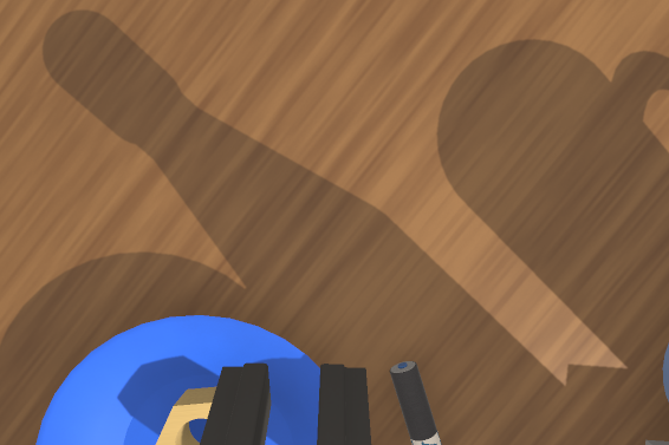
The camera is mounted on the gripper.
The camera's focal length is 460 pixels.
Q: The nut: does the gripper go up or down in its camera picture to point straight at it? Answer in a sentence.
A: The answer is down.
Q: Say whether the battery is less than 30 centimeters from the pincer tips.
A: yes
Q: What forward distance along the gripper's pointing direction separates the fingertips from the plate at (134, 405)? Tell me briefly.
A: About 7.5 centimeters, forward only.
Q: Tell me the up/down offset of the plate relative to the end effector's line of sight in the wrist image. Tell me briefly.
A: About 9.6 centimeters down.
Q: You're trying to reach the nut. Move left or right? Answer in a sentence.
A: I'm going with left.
